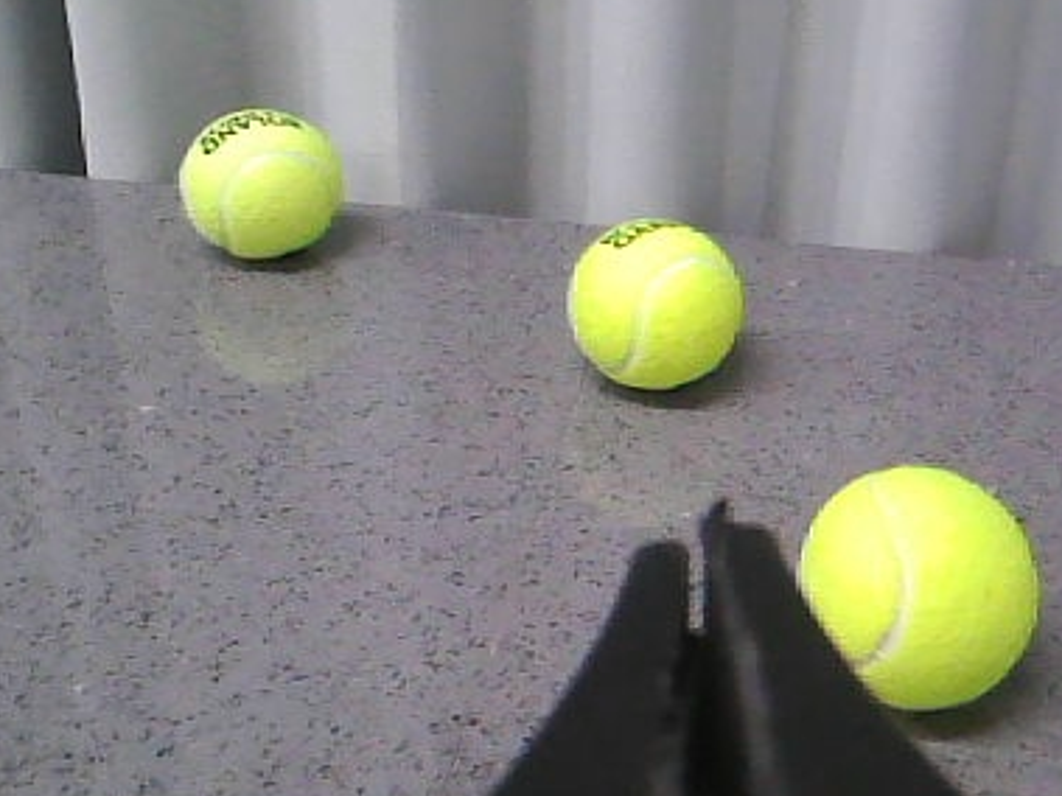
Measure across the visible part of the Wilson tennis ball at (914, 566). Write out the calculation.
Physical size ≈ 6.5 cm
Endpoints: (858, 481), (993, 684)
Size in pixels = sqrt((993 - 858)^2 + (684 - 481)^2) = 244 px
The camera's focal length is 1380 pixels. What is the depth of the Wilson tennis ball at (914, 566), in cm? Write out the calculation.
Depth = focal length * physical size / size in pixels = 1380 * 6.5 / 244 = 36.8 cm
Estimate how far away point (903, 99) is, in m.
0.666
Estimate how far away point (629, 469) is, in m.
0.499
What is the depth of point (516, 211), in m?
0.731
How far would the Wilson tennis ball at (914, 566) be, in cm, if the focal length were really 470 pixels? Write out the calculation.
Depth = focal length * physical size / size in pixels = 470 * 6.5 / 244 = 12.5 cm
